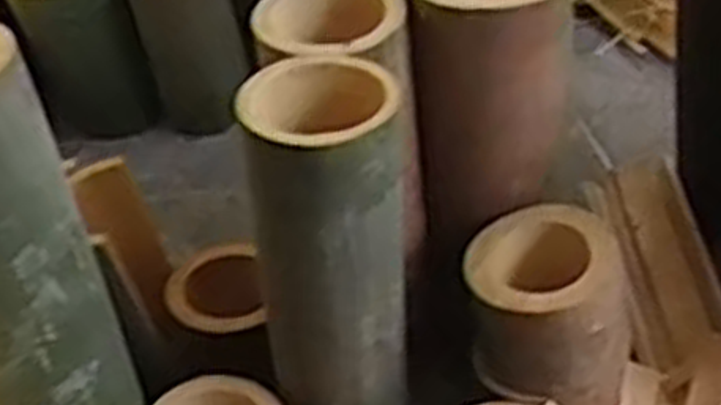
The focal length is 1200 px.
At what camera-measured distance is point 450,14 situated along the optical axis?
0.69 metres

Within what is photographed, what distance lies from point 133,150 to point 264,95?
1.610ft

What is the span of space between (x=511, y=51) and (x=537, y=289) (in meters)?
0.14

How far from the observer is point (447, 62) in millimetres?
708

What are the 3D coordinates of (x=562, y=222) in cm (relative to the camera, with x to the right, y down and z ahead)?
(12.2, 1.2, 72.0)

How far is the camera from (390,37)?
687 millimetres

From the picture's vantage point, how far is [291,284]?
2.252 feet

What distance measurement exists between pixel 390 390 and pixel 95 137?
1.669 ft

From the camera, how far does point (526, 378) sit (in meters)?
0.72

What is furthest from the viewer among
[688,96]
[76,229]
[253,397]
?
[688,96]

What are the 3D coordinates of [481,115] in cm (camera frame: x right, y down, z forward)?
(7.3, -5.2, 72.2)

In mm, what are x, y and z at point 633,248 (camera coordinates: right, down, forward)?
(208, 35, 904)

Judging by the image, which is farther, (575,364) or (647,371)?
(647,371)

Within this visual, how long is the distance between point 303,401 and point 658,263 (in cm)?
30.4

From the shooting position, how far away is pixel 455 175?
74.7cm

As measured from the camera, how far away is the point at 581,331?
0.69 meters

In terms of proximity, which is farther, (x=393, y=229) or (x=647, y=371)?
(x=647, y=371)

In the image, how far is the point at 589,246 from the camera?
0.70 m

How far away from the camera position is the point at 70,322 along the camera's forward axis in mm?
674

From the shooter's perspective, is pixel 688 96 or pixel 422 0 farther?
pixel 688 96

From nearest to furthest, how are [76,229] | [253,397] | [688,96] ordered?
[76,229], [253,397], [688,96]

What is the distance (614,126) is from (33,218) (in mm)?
573

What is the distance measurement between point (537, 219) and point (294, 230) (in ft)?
0.54
